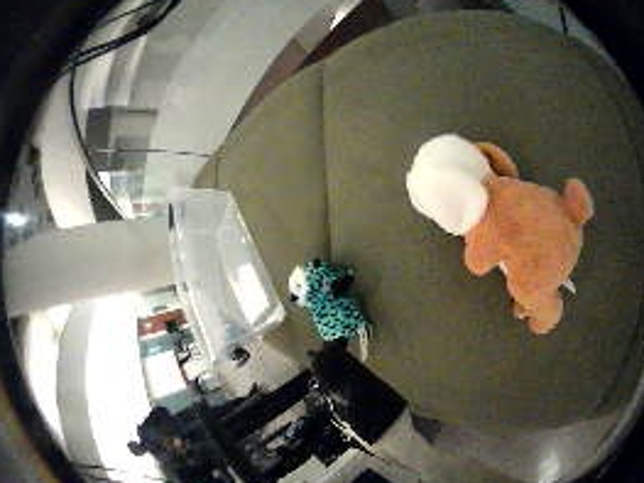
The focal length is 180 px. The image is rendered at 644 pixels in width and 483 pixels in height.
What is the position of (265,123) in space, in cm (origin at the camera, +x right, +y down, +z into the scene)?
(-15.0, -30.6, 42.5)

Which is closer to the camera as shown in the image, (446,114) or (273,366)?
(446,114)

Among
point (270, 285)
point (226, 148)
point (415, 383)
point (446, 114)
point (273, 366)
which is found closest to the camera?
point (446, 114)

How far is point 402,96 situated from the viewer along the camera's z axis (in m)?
0.20

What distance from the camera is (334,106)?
285mm

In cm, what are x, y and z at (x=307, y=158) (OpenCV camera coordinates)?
(-2.9, -15.7, 33.2)

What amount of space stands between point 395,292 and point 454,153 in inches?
7.41

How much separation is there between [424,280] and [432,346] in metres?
0.10

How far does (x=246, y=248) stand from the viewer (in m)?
0.42

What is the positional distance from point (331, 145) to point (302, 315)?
33.6 cm

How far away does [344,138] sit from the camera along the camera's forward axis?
0.28 meters

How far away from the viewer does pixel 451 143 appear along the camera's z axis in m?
0.12

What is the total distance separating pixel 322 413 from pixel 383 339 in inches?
22.12

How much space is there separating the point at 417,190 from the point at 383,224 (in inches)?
4.25

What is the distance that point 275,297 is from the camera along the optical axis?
0.39 metres

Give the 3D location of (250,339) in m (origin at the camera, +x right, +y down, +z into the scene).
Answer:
(-0.157, 0.206, 0.349)

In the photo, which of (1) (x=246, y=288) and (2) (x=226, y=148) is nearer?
(1) (x=246, y=288)

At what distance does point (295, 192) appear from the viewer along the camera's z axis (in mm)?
359

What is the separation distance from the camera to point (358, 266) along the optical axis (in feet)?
0.90

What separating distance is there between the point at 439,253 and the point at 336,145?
0.754 feet

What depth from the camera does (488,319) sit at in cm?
15.1

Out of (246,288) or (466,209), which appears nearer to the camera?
(466,209)

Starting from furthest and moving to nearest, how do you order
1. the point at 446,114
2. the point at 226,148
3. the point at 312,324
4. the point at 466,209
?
the point at 226,148
the point at 312,324
the point at 446,114
the point at 466,209
